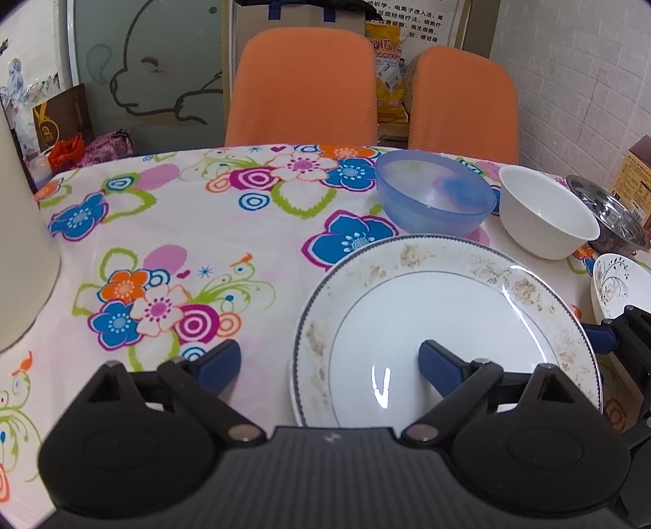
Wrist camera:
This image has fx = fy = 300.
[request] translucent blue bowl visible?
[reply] Yep.
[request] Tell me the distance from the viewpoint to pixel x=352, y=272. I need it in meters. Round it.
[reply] 0.17m.
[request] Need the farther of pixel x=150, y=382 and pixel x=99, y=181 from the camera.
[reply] Pixel x=99, y=181.
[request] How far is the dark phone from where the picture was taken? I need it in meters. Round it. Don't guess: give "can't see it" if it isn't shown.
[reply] can't see it
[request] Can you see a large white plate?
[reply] Yep.
